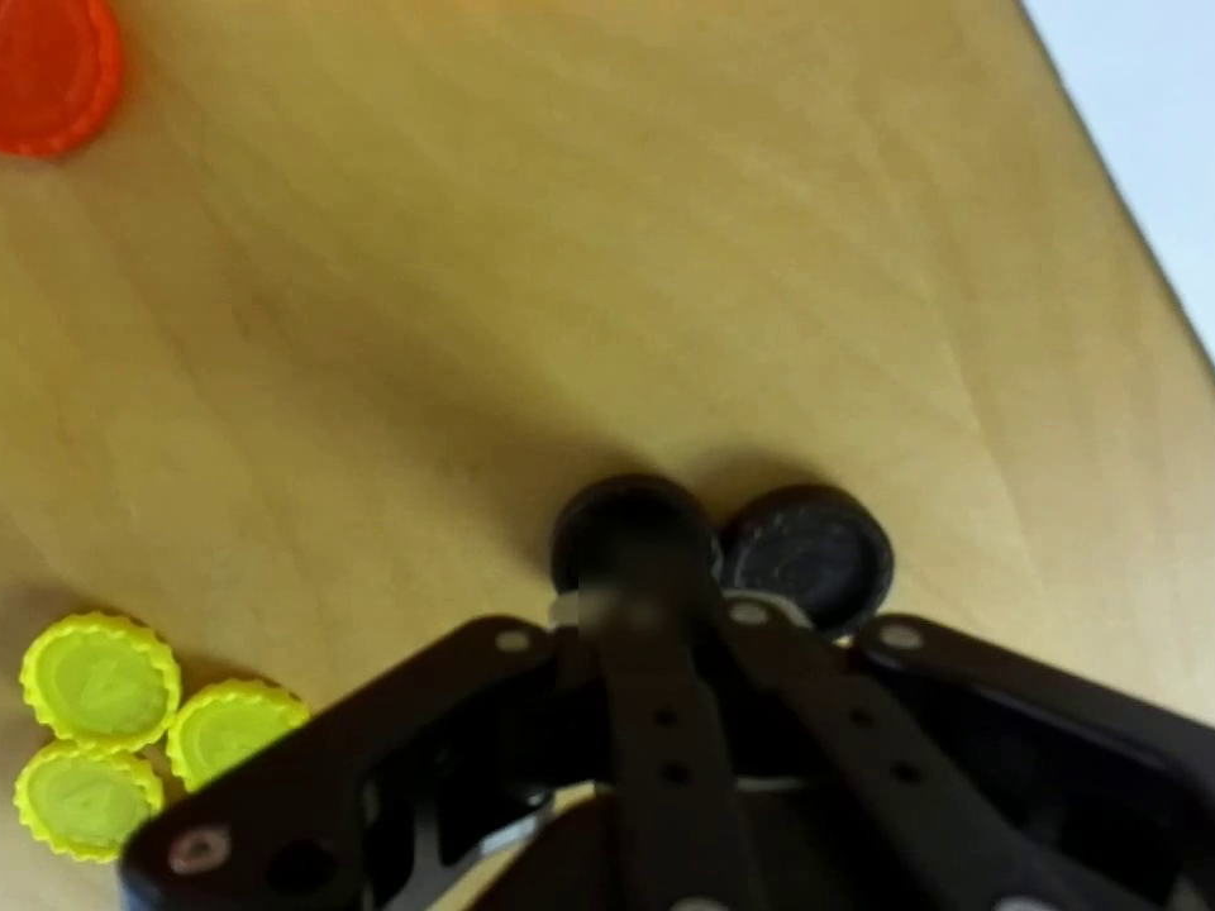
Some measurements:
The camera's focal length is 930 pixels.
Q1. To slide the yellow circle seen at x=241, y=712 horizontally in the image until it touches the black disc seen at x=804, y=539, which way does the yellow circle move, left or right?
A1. right

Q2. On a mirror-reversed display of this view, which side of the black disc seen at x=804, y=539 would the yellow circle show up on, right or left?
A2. right

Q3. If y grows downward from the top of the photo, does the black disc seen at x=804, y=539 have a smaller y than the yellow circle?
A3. yes

